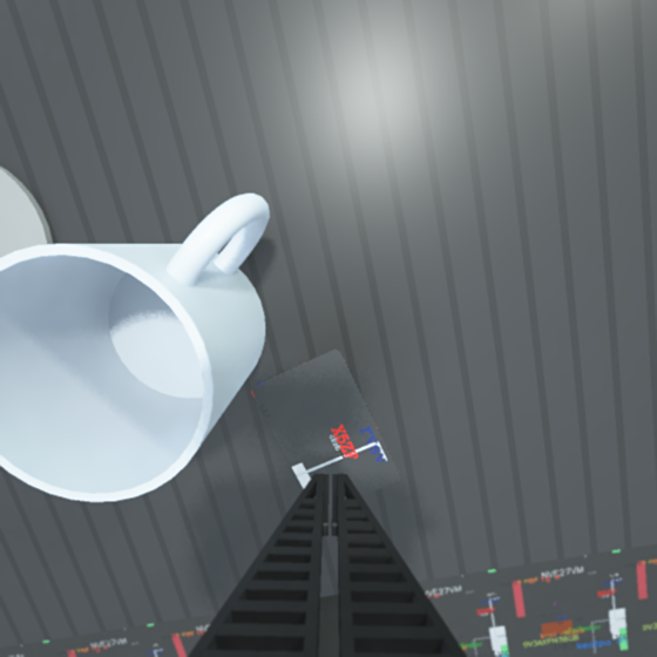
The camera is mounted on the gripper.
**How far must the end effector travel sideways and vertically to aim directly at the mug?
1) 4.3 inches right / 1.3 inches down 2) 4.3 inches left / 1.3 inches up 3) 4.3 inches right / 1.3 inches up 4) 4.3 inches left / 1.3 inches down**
2

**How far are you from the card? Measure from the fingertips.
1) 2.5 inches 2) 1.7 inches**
1

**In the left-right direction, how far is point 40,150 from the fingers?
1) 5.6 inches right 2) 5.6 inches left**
2

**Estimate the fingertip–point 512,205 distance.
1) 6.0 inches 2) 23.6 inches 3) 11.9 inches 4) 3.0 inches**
1

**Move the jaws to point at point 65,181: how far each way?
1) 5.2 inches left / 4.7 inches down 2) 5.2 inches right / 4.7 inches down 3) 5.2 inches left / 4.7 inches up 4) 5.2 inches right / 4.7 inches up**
3

